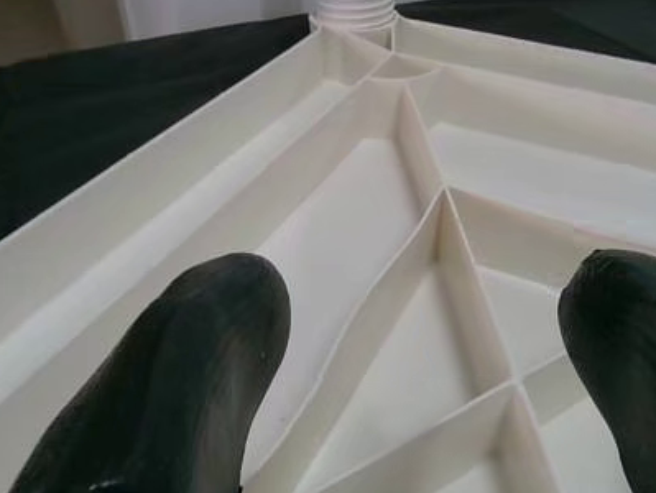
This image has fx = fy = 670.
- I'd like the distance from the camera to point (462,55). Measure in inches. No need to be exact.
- 13 in
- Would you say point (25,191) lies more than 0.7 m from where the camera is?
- no
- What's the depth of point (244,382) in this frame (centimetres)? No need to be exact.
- 8 cm
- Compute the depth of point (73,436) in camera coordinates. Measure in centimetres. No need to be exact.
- 6 cm
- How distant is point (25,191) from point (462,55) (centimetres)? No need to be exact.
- 21 cm
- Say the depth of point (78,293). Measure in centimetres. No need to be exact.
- 22 cm
